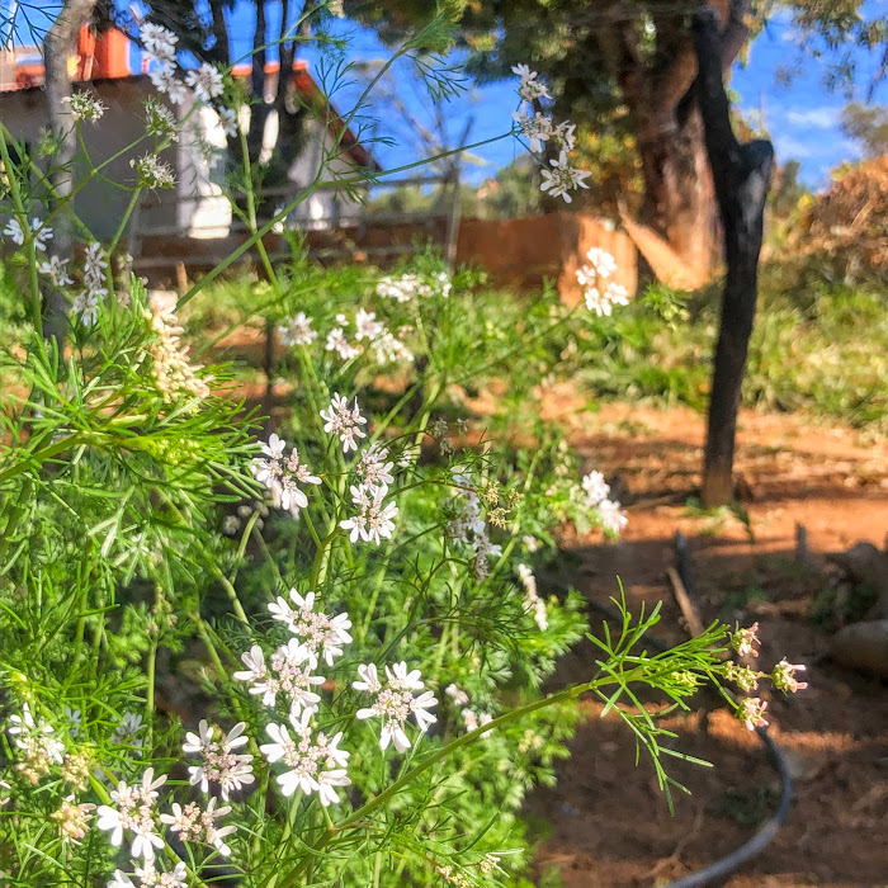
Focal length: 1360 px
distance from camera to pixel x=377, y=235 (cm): 61.8
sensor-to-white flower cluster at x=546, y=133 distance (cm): 42.0
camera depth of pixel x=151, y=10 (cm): 46.7
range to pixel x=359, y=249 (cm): 61.8
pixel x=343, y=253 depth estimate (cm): 60.8
